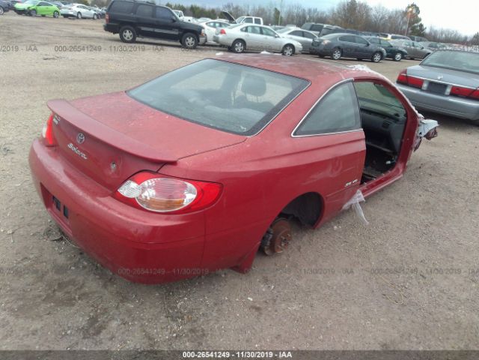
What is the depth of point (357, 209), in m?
3.520
